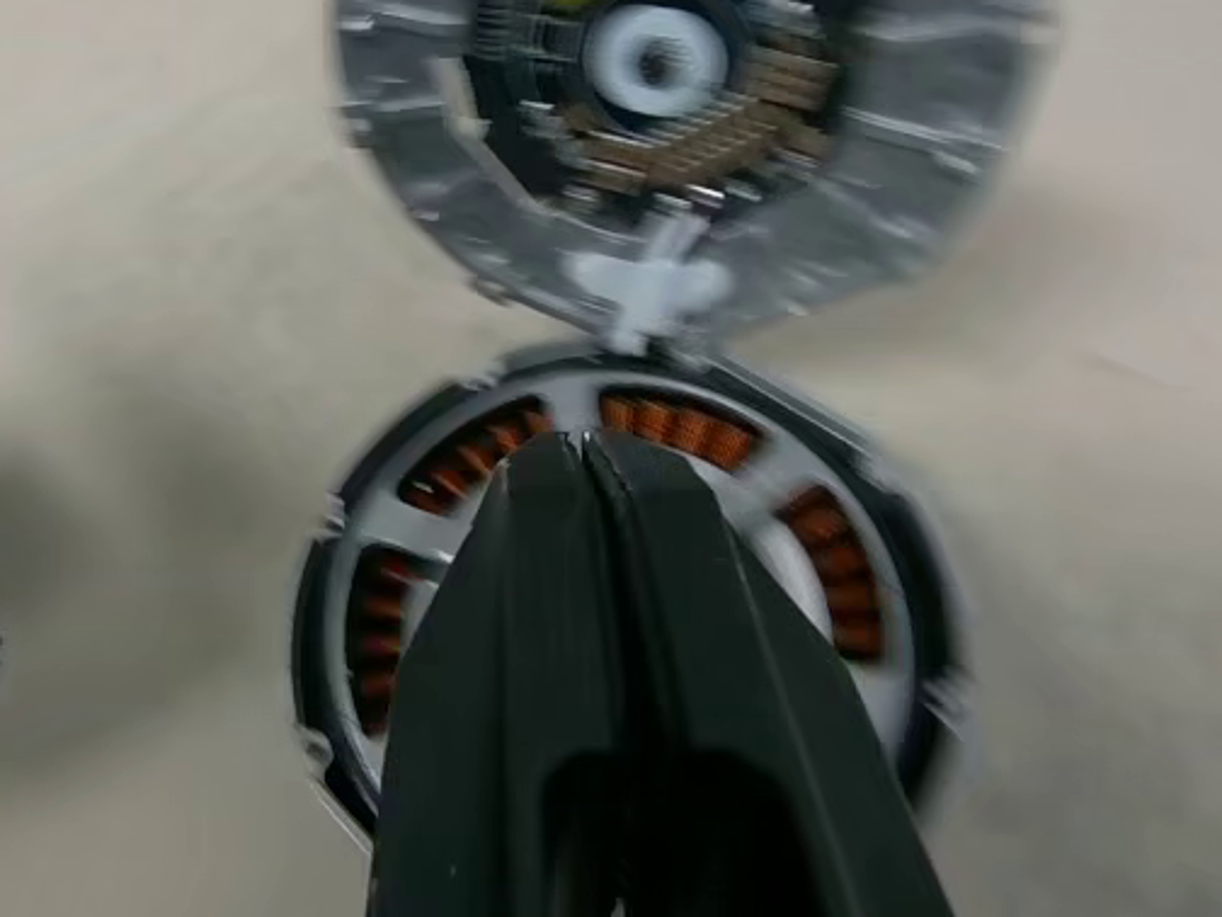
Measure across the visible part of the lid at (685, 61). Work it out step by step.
Physical span ~ 8.9 cm
Endpoints: (343, 61), (1029, 61)
Apparent span = 1029 - 343 = 686 px
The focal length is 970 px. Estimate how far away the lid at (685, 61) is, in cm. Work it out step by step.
Depth = focal length * physical span / apparent span = 970 * 8.9 / 686 = 12.6 cm
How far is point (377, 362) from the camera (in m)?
0.206
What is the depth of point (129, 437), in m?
0.204
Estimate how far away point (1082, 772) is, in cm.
13.6
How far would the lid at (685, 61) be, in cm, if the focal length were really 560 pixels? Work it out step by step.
Depth = focal length * physical span / apparent span = 560 * 8.9 / 686 = 7.3 cm
